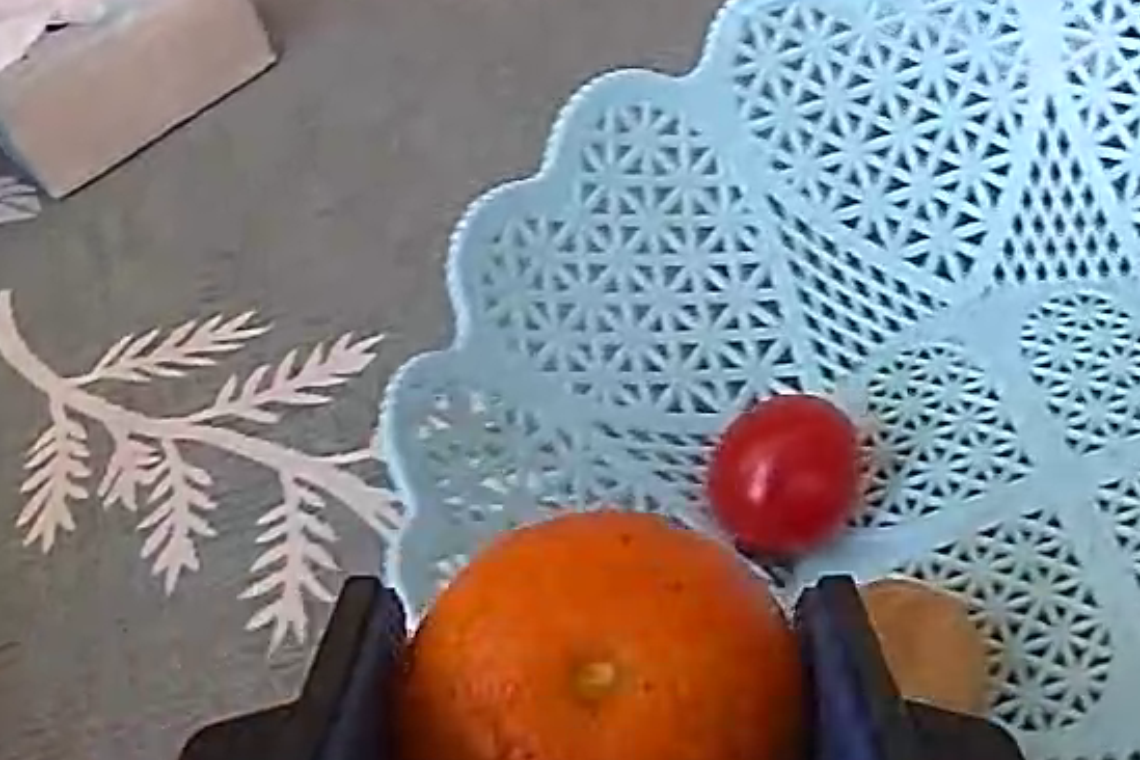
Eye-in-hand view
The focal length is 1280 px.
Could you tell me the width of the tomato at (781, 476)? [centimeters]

2.7 cm

